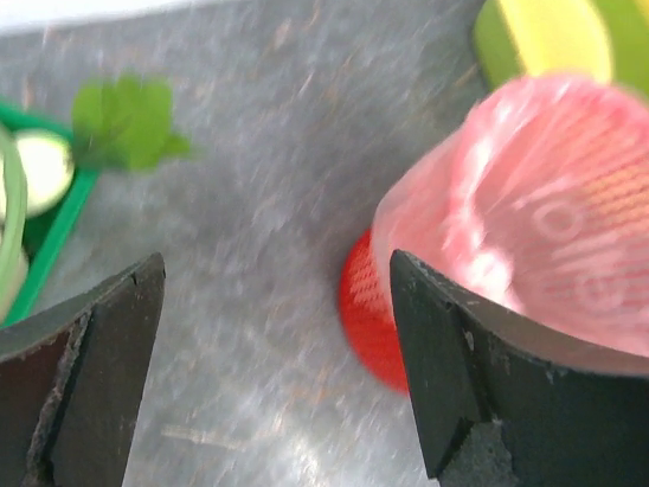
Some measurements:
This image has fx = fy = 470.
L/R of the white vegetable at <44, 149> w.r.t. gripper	left
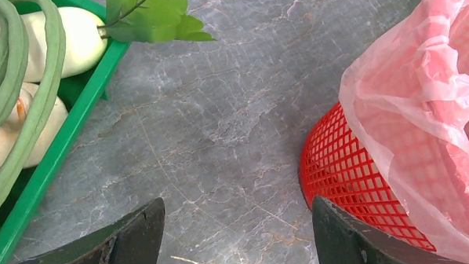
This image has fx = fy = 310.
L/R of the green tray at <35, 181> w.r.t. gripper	left
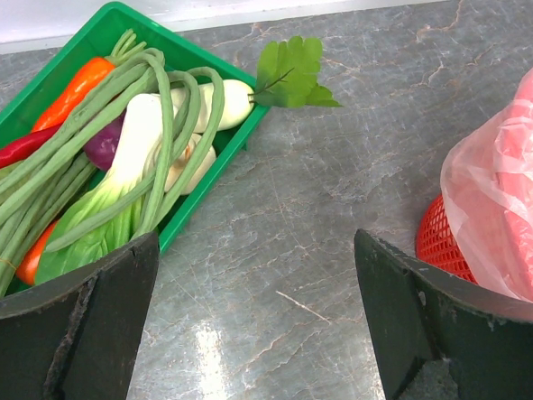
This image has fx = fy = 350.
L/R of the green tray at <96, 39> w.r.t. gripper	left
